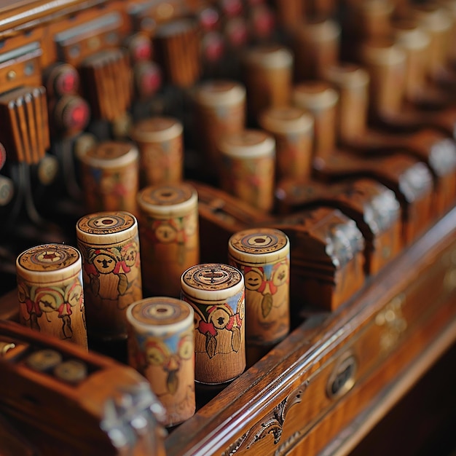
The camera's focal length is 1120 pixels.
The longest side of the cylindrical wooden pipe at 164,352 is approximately 2.2 in.
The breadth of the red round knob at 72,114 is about 0.8 in.
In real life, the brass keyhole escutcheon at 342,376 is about 1.0 in long.
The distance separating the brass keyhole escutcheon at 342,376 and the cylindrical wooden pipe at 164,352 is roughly 5.3 in.
